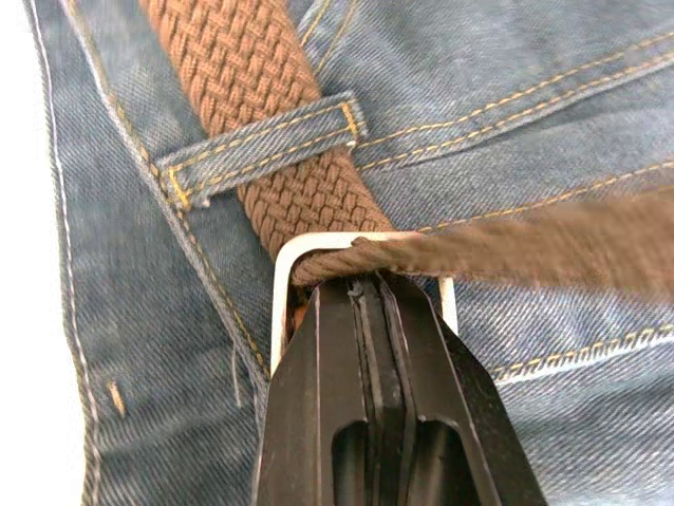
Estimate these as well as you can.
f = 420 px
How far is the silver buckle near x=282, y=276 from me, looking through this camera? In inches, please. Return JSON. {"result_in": 3.5}
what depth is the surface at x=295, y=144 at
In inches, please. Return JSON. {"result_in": 4.0}
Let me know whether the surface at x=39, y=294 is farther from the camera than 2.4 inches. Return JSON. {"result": true}
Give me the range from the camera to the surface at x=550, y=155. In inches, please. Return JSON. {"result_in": 4.2}
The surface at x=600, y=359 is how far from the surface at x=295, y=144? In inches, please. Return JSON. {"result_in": 3.5}
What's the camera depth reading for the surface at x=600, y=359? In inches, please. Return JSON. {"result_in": 3.7}
